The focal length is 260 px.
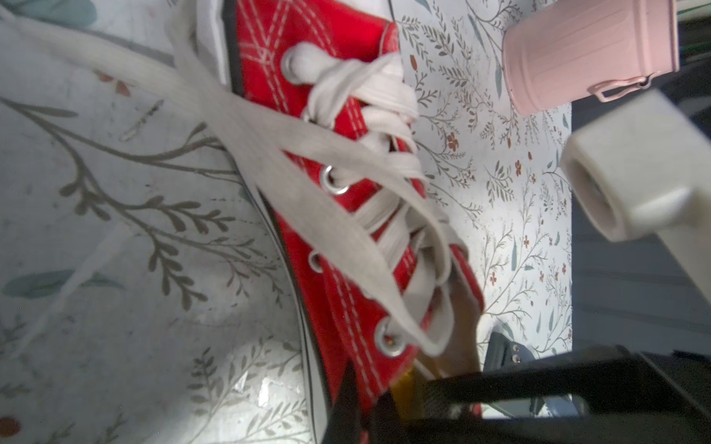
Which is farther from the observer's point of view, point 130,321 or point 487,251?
point 487,251

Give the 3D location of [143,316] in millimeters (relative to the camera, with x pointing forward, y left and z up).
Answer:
(91, 72, -30)

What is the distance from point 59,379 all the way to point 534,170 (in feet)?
1.310

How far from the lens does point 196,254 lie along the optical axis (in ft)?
0.329

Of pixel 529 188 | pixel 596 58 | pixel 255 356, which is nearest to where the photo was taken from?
pixel 255 356

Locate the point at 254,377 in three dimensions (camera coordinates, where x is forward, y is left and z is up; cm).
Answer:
(11.2, 4.3, -6.2)

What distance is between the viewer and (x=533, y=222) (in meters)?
0.308

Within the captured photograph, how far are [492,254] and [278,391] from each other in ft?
0.693

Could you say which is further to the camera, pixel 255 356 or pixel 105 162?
pixel 255 356

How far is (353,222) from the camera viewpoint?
78 mm

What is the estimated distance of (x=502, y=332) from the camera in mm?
253

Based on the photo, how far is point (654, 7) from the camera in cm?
18.5

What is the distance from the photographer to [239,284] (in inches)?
4.30

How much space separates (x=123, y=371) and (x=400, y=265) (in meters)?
0.097

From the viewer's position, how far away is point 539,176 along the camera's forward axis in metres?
0.325

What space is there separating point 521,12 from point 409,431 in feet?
1.334

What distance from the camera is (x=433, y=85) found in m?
0.194

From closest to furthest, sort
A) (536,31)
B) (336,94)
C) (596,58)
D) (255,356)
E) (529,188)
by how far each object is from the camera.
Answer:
(336,94)
(255,356)
(596,58)
(536,31)
(529,188)

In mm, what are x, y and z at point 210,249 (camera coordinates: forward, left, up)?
(103, 56, -10)

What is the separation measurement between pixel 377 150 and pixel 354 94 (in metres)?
0.019

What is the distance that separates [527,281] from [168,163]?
34.0 cm

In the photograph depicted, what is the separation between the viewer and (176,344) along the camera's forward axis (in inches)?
3.78

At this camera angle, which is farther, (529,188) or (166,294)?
(529,188)
